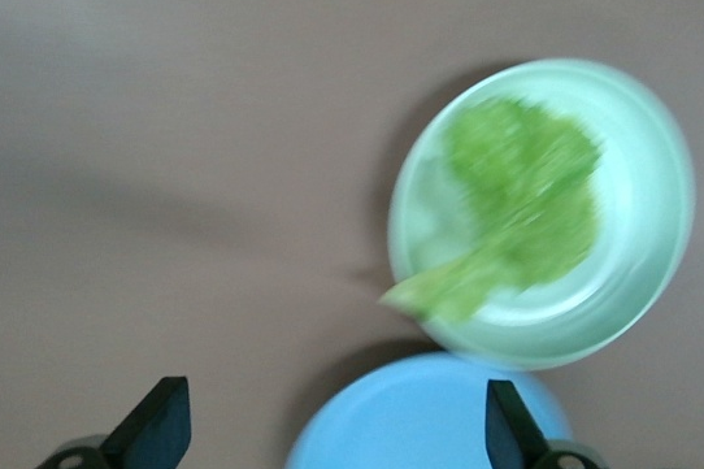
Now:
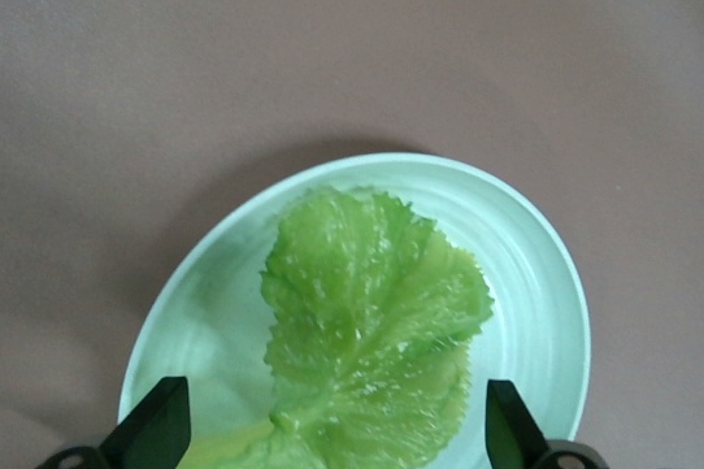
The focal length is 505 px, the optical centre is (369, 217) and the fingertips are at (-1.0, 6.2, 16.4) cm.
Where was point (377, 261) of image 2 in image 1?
[512, 139]
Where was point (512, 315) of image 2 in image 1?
[617, 152]
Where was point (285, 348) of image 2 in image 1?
[474, 208]
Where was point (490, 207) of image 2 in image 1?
[578, 84]
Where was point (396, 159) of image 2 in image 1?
[507, 73]
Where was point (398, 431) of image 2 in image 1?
[556, 242]
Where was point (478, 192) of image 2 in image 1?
[568, 78]
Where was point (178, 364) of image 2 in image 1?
[420, 229]
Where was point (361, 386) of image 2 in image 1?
[524, 214]
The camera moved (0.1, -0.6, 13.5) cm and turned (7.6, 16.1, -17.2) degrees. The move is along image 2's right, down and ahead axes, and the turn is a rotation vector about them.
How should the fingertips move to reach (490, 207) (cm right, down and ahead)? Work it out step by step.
In image 1: (578, 84)
Lens distortion: small
Without the rotation = (578, 84) rotated by (-7.6, -16.1, 17.2) degrees = (442, 201)
Disparity in x = 442 - 490 = -48 px
Pixels from centre = 442 - 369 = 73 px
Depth = (focal length * move right - pixels from centre * move ahead) / disparity = (505 * 0.1 - 73 * 13.5) / (-48) = (50.5 - 985.5) / (-48) = -935 / (-48) = 19.5 cm
Right of the camera = (x - centre x) * depth / focal length = (490 - 369) * 19.5 / 505 = 4.7 cm
Down from the camera = (y - centre y) * depth / focal length = (207 - 217) * 19.5 / 505 = -0.4 cm
Offset = (right, down, depth) - fingertips = (4.7, -0.4, 19.5) - (-1.0, 6.2, 16.4) = (5.7, -6.6, 3.1) cm
Would the fingertips close on that exact spot? no
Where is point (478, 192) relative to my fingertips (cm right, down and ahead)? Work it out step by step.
In image 1: (568, 78)
Lens distortion: small
Without the rotation = (568, 78) rotated by (-7.6, -16.1, 17.2) degrees = (435, 193)
Disparity in x = 435 - 478 = -43 px
Pixels from centre = 435 - 369 = 66 px
Depth = (focal length * move right - pixels from centre * move ahead) / disparity = (505 * 0.1 - 66 * 13.5) / (-43) = (50.5 - 891) / (-43) = -840.5 / (-43) = 19.5 cm
Right of the camera = (x - centre x) * depth / focal length = (478 - 369) * 19.5 / 505 = 4.2 cm
Down from the camera = (y - centre y) * depth / focal length = (192 - 217) * 19.5 / 505 = -1.0 cm
Offset = (right, down, depth) - fingertips = (4.2, -1.0, 19.5) - (-1.0, 6.2, 16.4) = (5.2, -7.2, 3.1) cm
Would the fingertips close on that exact spot? no
